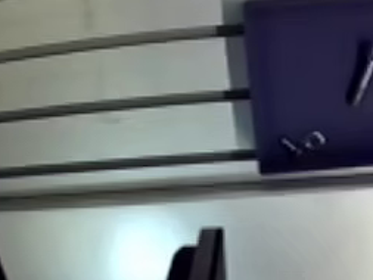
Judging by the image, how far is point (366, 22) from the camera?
15.20 inches

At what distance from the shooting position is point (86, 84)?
43.4 cm

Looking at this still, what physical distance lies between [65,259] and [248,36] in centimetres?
25.6

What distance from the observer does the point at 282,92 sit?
412mm

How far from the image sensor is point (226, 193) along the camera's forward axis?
0.449m

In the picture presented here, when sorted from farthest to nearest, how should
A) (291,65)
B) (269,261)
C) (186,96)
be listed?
(269,261) > (186,96) > (291,65)

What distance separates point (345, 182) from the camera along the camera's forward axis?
1.435 feet

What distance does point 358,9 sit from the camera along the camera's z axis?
38.3 centimetres

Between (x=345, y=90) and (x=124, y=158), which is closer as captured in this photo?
(x=345, y=90)

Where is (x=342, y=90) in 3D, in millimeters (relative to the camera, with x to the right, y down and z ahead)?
(115, -37, 408)

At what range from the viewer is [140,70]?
0.425 m

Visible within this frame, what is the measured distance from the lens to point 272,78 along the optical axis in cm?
40.9

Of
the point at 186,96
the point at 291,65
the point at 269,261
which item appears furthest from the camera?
the point at 269,261

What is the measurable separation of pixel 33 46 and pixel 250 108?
17.5cm

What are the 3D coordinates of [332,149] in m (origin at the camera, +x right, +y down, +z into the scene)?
(0.112, 0.007, 0.425)

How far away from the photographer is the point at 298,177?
1.467ft

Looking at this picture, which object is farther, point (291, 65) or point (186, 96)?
point (186, 96)

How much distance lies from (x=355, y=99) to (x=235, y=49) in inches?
3.80

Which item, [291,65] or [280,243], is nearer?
[291,65]

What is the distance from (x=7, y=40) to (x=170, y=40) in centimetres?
13.0

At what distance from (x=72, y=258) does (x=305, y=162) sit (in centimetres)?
21.9

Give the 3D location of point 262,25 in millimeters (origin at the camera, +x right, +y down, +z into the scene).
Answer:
(53, -81, 394)

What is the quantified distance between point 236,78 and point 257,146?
54mm
